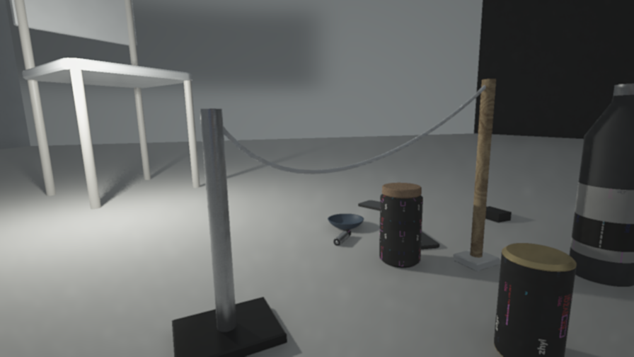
Operator: How much further from the lens than the spot at pixel <522, 336> is the jar at <400, 224>? (Unit: mm)
Robot: 229
Operator: does the can at <533, 301> sit further than 600 mm away from the lens
Robot: no
Operator: Is it the case that the block at <497, 214> lies farther from the camera than the spot at pixel <608, 128>?
Robot: yes
